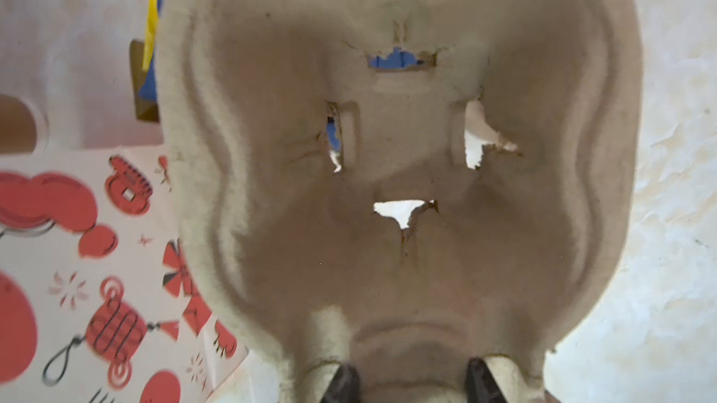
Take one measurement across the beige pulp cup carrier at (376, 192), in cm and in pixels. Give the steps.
Physical size: about 10.2 cm
Edges: (174, 192), (631, 193)
Apparent size = sqrt((631 - 174)^2 + (193 - 192)^2) = 457 px
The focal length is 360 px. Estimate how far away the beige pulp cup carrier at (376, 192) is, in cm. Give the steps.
Depth = focal length * physical size / apparent size = 360 * 10.2 / 457 = 8.0 cm
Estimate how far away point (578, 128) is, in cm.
8.2
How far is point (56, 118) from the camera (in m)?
0.363
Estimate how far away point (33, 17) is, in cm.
35.6
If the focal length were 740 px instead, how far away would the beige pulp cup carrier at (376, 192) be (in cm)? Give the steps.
Depth = focal length * physical size / apparent size = 740 * 10.2 / 457 = 16.5 cm
